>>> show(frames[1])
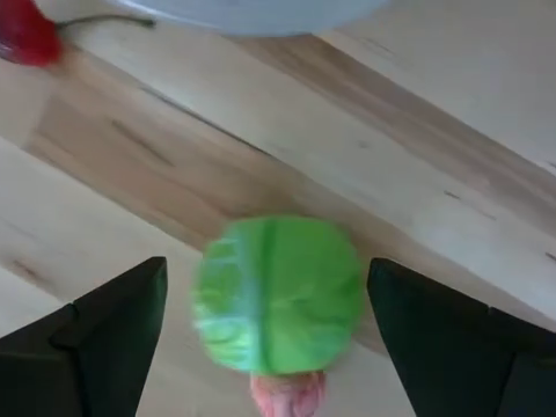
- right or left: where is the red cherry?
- left
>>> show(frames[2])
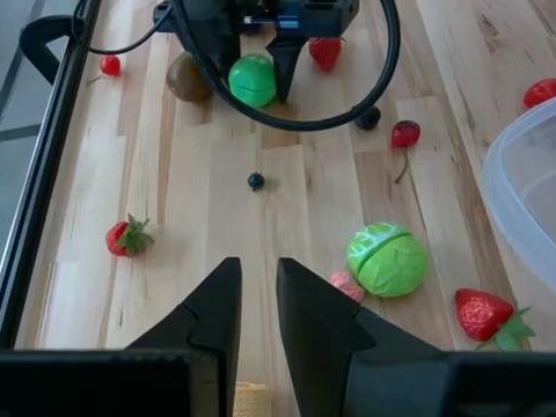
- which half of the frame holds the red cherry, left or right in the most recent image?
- right
